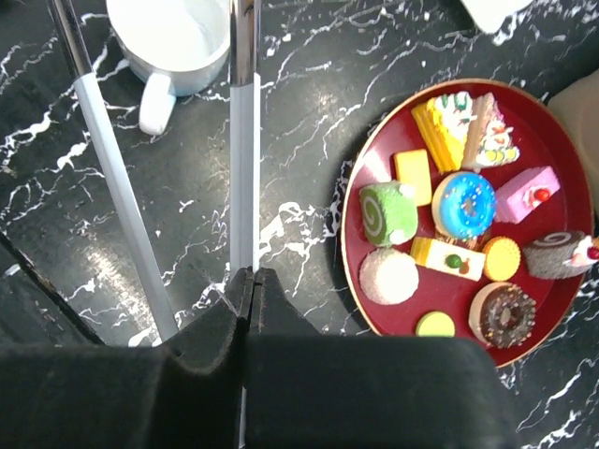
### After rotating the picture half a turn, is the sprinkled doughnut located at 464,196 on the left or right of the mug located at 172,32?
left

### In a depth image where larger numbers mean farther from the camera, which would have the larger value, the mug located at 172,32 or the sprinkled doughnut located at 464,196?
the sprinkled doughnut

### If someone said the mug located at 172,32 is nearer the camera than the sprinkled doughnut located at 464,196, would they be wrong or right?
right

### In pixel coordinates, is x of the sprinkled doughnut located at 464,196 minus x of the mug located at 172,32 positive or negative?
positive

